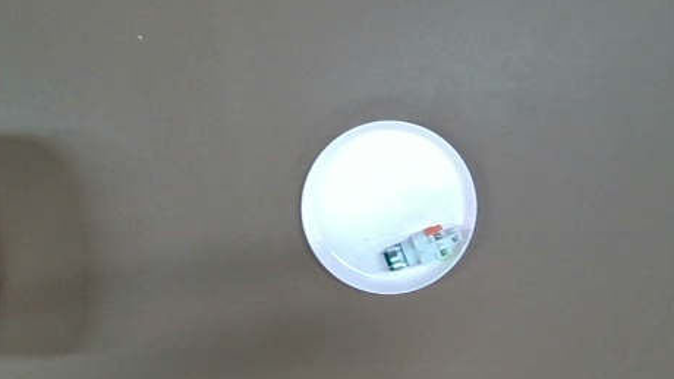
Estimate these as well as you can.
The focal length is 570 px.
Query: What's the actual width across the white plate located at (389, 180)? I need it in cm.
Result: 18.6 cm
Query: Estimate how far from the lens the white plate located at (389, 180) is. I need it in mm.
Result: 610 mm
